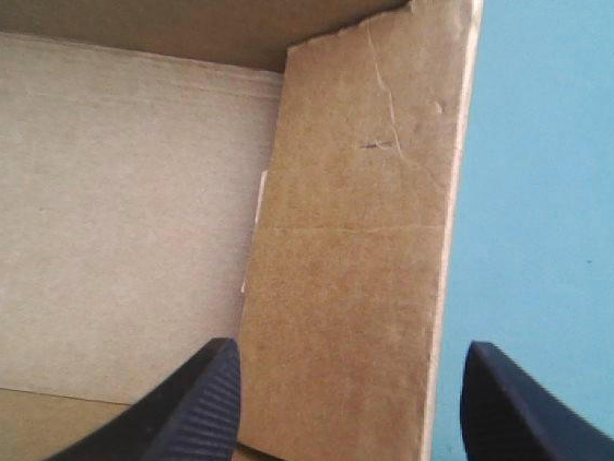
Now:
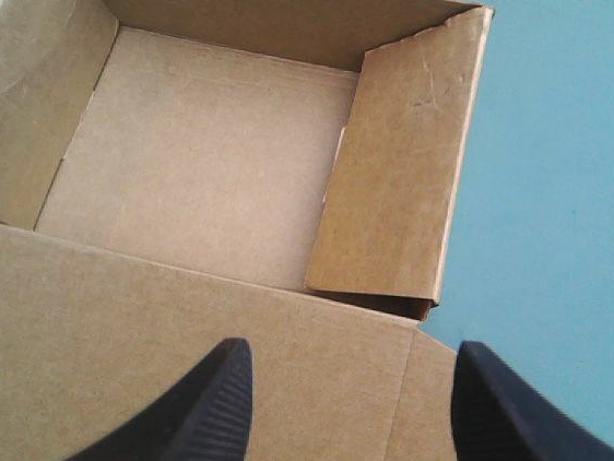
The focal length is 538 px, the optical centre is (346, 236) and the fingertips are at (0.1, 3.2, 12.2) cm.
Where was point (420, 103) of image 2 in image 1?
[375, 144]
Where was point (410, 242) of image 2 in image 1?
[373, 395]
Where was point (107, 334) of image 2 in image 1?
out of view
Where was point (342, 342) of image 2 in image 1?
out of view
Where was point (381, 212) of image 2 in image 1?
[326, 329]
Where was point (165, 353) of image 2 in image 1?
out of view
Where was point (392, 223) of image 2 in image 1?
[344, 353]
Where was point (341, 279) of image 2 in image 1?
[272, 433]
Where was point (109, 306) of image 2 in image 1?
out of view
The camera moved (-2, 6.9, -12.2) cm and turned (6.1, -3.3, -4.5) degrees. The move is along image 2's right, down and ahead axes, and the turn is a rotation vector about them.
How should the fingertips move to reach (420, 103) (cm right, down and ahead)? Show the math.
In image 1: (375, 144)
Lens distortion: small
With the camera's turn undone = (375, 144) rotated by (-6.1, 3.3, 4.5) degrees = (411, 205)
Shift in y = 205 - 103 = 102 px
Pixels from centre = 205 - 236 = -31 px
Depth = (focal length * move down - pixels from centre * move ahead) / shift = (538 * 6.9 - (-31) * (-12.2)) / 102 = (3712.2 - 378.2) / 102 = 3334 / 102 = 32.7 cm
Right of the camera = (x - centre x) * depth / focal length = (420 - 346) * 32.7 / 538 = 4.5 cm
Down from the camera = (y - centre y) * depth / focal length = (103 - 236) * 32.7 / 538 = -8.1 cm
From the fingertips = (right, down, depth) - fingertips = (4.5, -8.1, 32.7) - (0.1, 3.2, 12.2) = (4.4, -11.3, 20.5) cm
Would closing now pinch that exact spot? no
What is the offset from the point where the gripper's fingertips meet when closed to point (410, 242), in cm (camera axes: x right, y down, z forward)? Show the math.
In image 1: (373, 395)
Lens distortion: small
With the camera's turn undone = (373, 395) rotated by (-6.1, 3.3, 4.5) degrees = (390, 463)
Shift in y = 463 - 242 = 221 px
Pixels from centre = 463 - 236 = 227 px
Depth = (focal length * move down - pixels from centre * move ahead) / shift = (538 * 6.9 - 227 * (-12.2)) / 221 = (3712.2 - (-2769.4)) / 221 = 6481.6 / 221 = 29.3 cm
Right of the camera = (x - centre x) * depth / focal length = (410 - 346) * 29.3 / 538 = 3.5 cm
Down from the camera = (y - centre y) * depth / focal length = (242 - 236) * 29.3 / 538 = 0.3 cm
From the fingertips = (right, down, depth) - fingertips = (3.5, 0.3, 29.3) - (0.1, 3.2, 12.2) = (3.4, -2.9, 17.1) cm
Would closing now pinch that exact spot? no
